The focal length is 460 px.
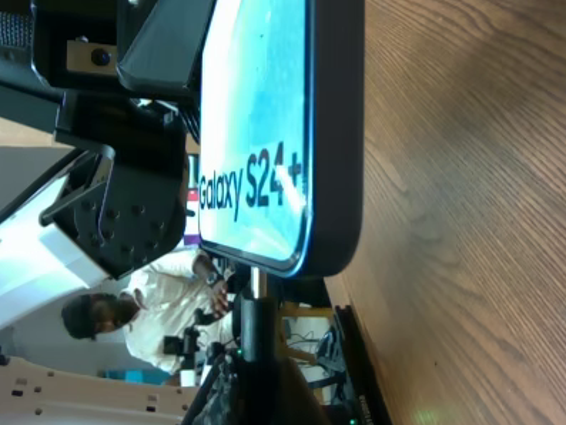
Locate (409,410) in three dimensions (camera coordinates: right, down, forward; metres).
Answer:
(0.108, 0.168, 0.396)

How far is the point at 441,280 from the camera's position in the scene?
0.35 metres

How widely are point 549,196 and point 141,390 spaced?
36.2cm

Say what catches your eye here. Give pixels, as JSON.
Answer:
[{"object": "phone", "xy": [267, 111]}]

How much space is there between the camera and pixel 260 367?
0.08 metres

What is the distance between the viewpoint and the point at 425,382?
37.2 cm

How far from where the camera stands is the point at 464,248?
12.67 inches

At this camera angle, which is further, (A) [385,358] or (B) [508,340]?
(A) [385,358]

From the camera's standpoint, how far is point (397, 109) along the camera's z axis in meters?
0.43

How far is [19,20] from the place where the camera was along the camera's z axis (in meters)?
0.19

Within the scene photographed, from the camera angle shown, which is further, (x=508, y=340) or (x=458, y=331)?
(x=458, y=331)

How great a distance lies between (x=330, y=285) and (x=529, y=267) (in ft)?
1.27

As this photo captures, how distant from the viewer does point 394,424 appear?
1.405 ft

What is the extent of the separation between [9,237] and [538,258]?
29.8 cm

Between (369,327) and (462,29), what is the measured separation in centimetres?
30.1

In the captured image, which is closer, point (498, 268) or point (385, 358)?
point (498, 268)

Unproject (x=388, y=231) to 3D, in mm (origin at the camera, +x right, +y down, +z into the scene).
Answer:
(101, 18, 447)

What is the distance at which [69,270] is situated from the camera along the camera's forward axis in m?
0.27
